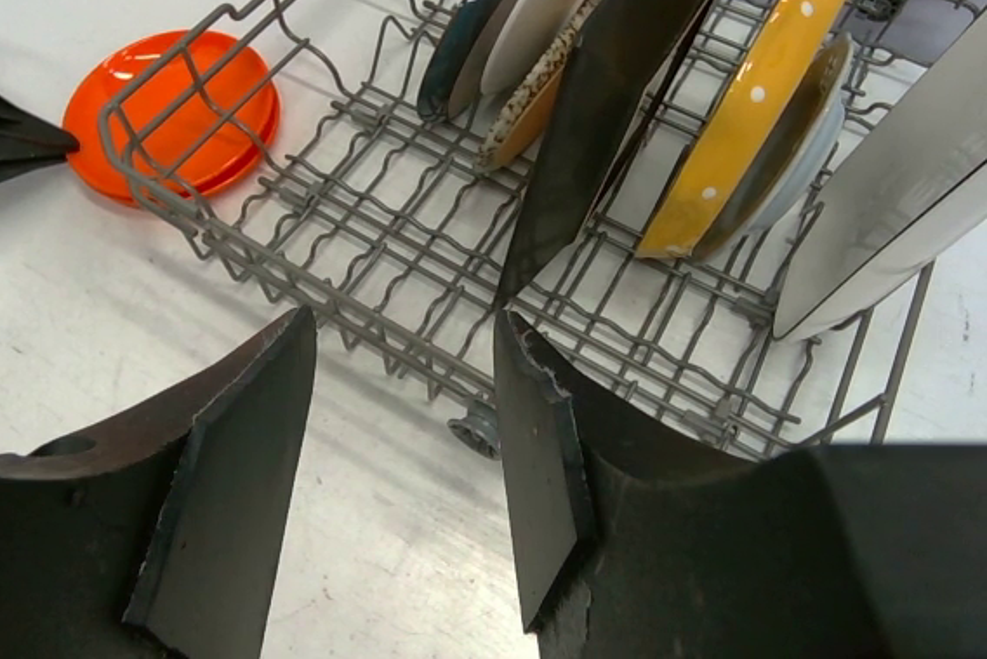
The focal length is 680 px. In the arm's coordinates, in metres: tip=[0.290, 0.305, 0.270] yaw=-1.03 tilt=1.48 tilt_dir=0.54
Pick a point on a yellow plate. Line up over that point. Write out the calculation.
Yellow plate: pixel (753, 86)
Going straight down, the gripper lands at: (437, 546)
Gap right in the image ~ 0.142 m
Gap up in the image ~ 0.155 m
Image right, in the arm's axes = (cos(yaw), sin(yaw)) = (cos(-1.03), sin(-1.03)) = (0.515, -0.857)
Image up, in the arm's axes = (-sin(yaw), cos(yaw)) = (0.857, 0.515)
Move = gap right * image right + gap up * image up = 0.142 * (0.515, -0.857) + 0.155 * (0.857, 0.515) = (0.206, -0.042) m
New position = tip + move = (0.290, 0.305) + (0.206, -0.042) = (0.496, 0.263) m
Length of the move = sqrt(0.206**2 + (-0.042)**2) = 0.210 m
Already lined up (within 0.02 m)? 0.210 >= 0.02, so no
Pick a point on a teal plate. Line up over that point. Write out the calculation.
Teal plate: pixel (475, 25)
Going straight down, the gripper lands at: (437, 546)
Gap right in the image ~ 0.025 m
Gap up in the image ~ 0.260 m
Image right, in the arm's axes = (cos(yaw), sin(yaw)) = (cos(-1.03), sin(-1.03)) = (0.515, -0.857)
Image up, in the arm's axes = (-sin(yaw), cos(yaw)) = (0.857, 0.515)
Move = gap right * image right + gap up * image up = 0.025 * (0.515, -0.857) + 0.260 * (0.857, 0.515) = (0.236, 0.112) m
New position = tip + move = (0.290, 0.305) + (0.236, 0.112) = (0.526, 0.417) m
Length of the move = sqrt(0.236**2 + 0.112**2) = 0.261 m
Already lined up (within 0.02 m)? 0.261 >= 0.02, so no
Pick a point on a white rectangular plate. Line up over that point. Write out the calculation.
White rectangular plate: pixel (900, 190)
Going straight down, the gripper lands at: (437, 546)
Gap right in the image ~ 0.227 m
Gap up in the image ~ 0.137 m
Image right, in the arm's axes = (cos(yaw), sin(yaw)) = (cos(-1.03), sin(-1.03)) = (0.515, -0.857)
Image up, in the arm's axes = (-sin(yaw), cos(yaw)) = (0.857, 0.515)
Move = gap right * image right + gap up * image up = 0.227 * (0.515, -0.857) + 0.137 * (0.857, 0.515) = (0.234, -0.124) m
New position = tip + move = (0.290, 0.305) + (0.234, -0.124) = (0.524, 0.181) m
Length of the move = sqrt(0.234**2 + (-0.124)**2) = 0.265 m
Already lined up (within 0.02 m)? 0.265 >= 0.02, so no
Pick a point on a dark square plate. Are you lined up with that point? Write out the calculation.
Dark square plate: pixel (631, 51)
Going straight down, the gripper lands at: (437, 546)
Gap right in the image ~ 0.083 m
Gap up in the image ~ 0.147 m
Image right, in the arm's axes = (cos(yaw), sin(yaw)) = (cos(-1.03), sin(-1.03)) = (0.515, -0.857)
Image up, in the arm's axes = (-sin(yaw), cos(yaw)) = (0.857, 0.515)
Move = gap right * image right + gap up * image up = 0.083 * (0.515, -0.857) + 0.147 * (0.857, 0.515) = (0.169, 0.005) m
New position = tip + move = (0.290, 0.305) + (0.169, 0.005) = (0.459, 0.310) m
Length of the move = sqrt(0.169**2 + 0.005**2) = 0.169 m
Lined up (within 0.02 m)? 0.169 >= 0.02, so no
